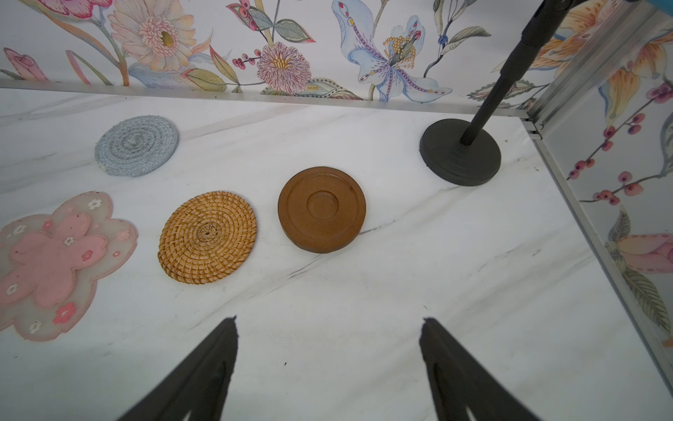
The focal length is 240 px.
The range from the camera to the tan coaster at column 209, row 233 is 273 mm.
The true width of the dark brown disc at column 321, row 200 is 108 mm.
